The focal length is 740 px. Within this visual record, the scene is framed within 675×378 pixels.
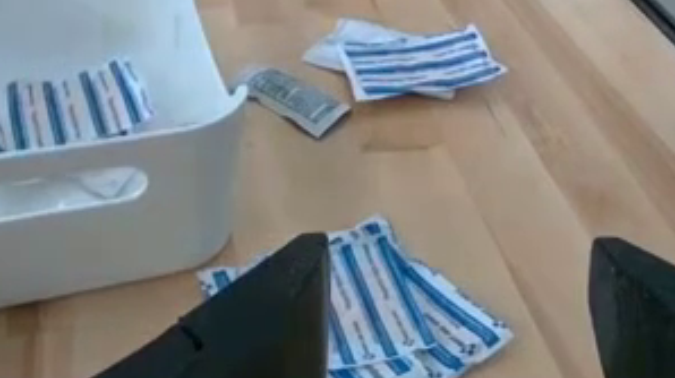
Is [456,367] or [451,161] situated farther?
[451,161]

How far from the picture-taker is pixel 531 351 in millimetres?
287

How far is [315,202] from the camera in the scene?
0.338m

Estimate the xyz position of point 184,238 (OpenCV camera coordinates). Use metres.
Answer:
(-0.058, 0.019, 0.289)

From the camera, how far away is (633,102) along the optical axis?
41.1cm

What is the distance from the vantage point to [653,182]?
0.364m

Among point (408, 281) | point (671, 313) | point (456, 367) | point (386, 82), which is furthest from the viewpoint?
point (386, 82)

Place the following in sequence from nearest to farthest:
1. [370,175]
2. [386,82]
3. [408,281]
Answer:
[408,281], [370,175], [386,82]

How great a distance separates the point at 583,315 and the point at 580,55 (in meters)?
0.202

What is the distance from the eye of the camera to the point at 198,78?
13.52 inches

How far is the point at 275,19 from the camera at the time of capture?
1.467 ft

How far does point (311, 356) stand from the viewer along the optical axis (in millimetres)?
95

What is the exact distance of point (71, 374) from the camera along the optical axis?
27.1 centimetres

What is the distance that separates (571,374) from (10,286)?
212 millimetres

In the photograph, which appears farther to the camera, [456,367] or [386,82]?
[386,82]

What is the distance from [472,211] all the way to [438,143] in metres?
0.048

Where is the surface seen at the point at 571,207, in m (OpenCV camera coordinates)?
(0.113, 0.009, 0.346)

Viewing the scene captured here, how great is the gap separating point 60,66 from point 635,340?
359mm

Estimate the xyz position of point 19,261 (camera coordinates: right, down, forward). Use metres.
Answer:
(-0.111, 0.025, 0.270)

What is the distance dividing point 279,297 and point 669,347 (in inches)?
1.72

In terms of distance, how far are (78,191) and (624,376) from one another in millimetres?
242

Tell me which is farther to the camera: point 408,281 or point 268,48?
point 268,48

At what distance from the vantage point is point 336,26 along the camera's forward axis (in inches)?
17.57
